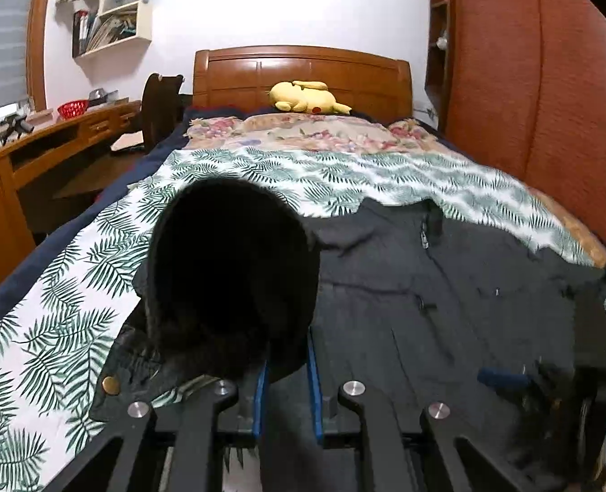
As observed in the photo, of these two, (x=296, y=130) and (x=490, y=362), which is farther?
(x=296, y=130)

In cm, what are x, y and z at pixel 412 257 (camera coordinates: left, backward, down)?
(-17.0, -40.7, 1.5)

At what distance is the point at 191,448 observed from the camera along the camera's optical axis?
0.048 m

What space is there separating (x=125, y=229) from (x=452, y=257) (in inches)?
23.33

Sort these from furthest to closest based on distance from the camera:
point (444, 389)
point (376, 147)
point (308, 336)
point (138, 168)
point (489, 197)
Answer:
point (376, 147) → point (138, 168) → point (489, 197) → point (444, 389) → point (308, 336)

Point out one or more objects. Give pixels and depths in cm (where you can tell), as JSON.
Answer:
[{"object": "brass-coloured snap button", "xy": [111, 385]}, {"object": "yellow plush toy", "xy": [308, 97], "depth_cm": 143.3}]

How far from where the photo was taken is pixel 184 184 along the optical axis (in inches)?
24.94

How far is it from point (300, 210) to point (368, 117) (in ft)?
4.242

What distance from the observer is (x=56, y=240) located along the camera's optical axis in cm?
39.4

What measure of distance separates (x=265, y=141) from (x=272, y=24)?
109.1 cm

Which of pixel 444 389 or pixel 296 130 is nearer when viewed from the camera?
pixel 444 389

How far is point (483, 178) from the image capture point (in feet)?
2.457

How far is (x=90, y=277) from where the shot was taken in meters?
0.330

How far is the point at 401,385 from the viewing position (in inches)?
8.54

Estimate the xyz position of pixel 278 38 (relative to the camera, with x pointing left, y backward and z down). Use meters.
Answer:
(0.144, -1.464, -1.390)

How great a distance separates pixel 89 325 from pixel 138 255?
147 mm

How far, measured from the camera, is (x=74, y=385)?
17.9 cm

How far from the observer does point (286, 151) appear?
3.130 feet
